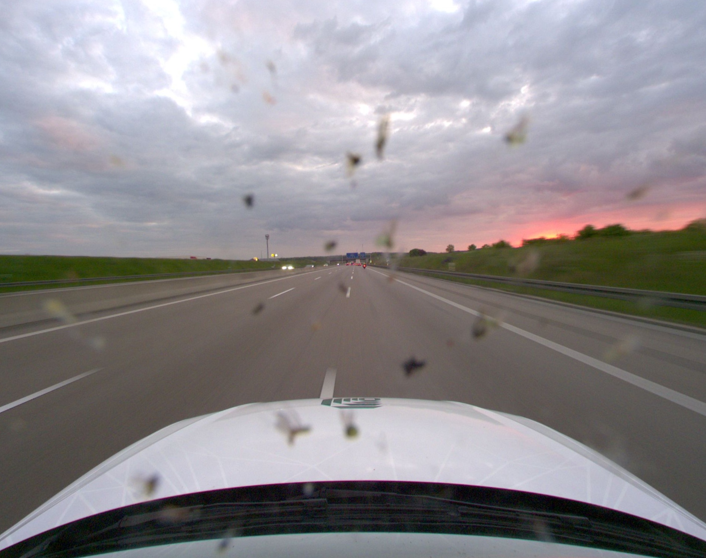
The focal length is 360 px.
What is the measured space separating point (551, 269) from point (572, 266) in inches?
44.6

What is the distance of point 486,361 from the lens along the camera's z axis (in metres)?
5.43

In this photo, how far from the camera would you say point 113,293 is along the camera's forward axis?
43.0ft

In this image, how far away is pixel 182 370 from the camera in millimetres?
5261

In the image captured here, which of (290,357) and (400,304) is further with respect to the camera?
(400,304)

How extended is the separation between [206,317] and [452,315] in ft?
22.8

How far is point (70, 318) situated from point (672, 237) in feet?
67.9

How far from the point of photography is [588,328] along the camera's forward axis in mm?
7968

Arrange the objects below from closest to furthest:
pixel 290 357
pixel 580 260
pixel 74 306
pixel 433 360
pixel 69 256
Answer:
pixel 433 360, pixel 290 357, pixel 74 306, pixel 580 260, pixel 69 256

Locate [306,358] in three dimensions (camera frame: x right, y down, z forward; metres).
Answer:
(-0.75, 1.24, 5.86)

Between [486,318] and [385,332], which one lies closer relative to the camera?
[385,332]

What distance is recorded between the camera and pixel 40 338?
24.7 ft

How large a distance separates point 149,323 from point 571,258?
18.1m

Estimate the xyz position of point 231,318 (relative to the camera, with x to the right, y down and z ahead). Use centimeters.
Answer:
(-334, 106, 996)

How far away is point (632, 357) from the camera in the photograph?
5.60 m

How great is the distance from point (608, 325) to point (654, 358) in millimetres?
2925

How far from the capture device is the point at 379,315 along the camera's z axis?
10136mm

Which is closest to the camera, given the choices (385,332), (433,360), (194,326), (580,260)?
(433,360)

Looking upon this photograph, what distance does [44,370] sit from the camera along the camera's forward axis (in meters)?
5.21

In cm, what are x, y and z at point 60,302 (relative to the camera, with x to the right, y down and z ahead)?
(-881, 67, 1079)

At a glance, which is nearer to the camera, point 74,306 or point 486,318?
point 486,318

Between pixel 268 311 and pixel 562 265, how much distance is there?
14591mm

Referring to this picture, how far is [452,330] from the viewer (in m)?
7.86
